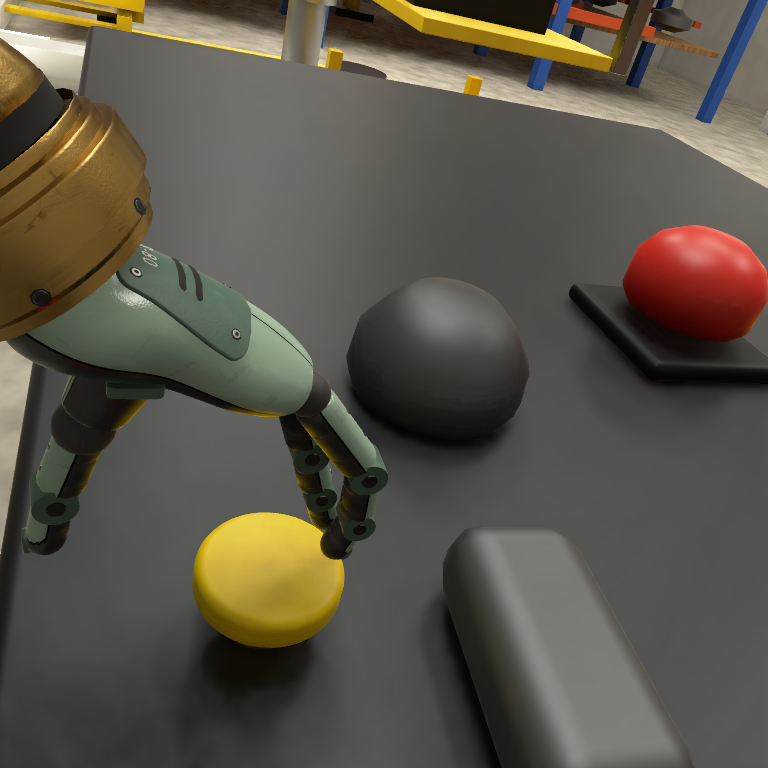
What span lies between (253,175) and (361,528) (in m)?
0.567

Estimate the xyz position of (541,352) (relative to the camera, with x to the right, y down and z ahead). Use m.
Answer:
(0.124, -0.025, 0.563)

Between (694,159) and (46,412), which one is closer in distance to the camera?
(46,412)

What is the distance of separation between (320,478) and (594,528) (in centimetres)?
20.5

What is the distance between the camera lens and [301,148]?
85.5 centimetres

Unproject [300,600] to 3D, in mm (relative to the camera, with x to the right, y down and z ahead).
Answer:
(-32, 83, 273)

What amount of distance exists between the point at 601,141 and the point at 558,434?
3.236 ft

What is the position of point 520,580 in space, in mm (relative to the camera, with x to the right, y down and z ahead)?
(56, 81, 294)

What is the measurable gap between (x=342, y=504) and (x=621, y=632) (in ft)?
0.416

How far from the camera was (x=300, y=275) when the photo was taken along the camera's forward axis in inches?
22.76

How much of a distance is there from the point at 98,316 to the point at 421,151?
2.830 feet

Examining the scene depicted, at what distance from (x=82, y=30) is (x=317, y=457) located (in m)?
5.399

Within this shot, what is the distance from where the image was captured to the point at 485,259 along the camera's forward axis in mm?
697

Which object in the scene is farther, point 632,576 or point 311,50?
point 311,50

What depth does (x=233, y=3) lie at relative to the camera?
7.026 meters

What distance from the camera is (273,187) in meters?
0.727

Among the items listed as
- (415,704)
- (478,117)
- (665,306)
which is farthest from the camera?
(478,117)

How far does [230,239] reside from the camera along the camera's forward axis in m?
0.604

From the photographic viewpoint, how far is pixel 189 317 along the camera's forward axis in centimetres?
18.1

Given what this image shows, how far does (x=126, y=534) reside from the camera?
32.4 cm

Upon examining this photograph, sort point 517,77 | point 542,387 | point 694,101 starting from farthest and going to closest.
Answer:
1. point 694,101
2. point 517,77
3. point 542,387

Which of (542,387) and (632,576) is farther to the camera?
(542,387)

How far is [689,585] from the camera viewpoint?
0.381 metres
